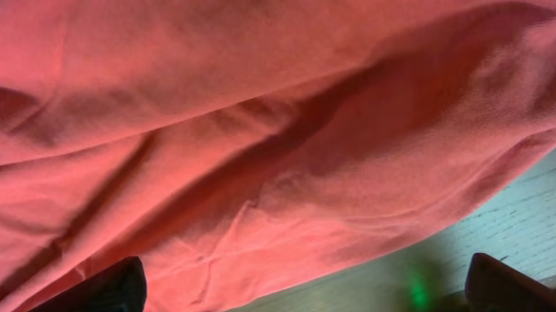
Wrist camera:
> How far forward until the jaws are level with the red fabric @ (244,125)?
approximately 10.8 centimetres
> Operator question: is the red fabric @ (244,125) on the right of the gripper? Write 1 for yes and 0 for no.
0
